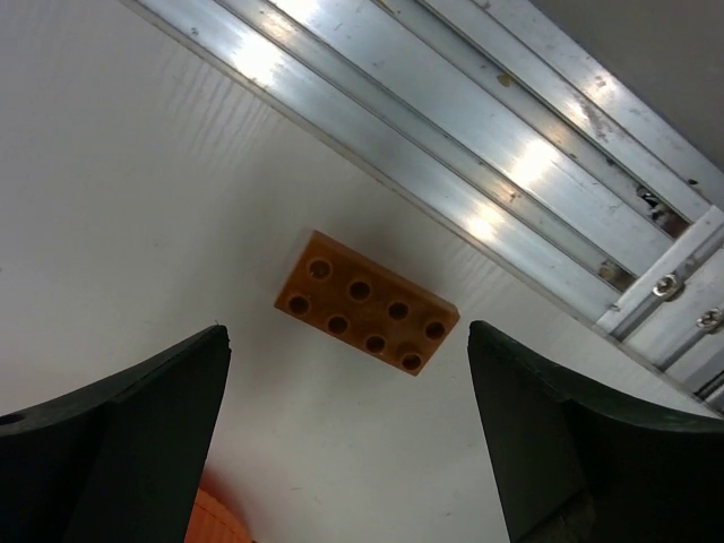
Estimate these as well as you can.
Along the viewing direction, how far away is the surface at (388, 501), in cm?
21.8 centimetres.
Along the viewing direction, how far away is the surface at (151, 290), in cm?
17.2 centimetres.
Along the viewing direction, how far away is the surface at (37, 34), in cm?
13.8 centimetres.
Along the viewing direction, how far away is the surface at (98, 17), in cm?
13.6 centimetres.
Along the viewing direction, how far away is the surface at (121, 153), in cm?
15.2 centimetres.
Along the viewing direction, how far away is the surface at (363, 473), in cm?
21.0 centimetres.
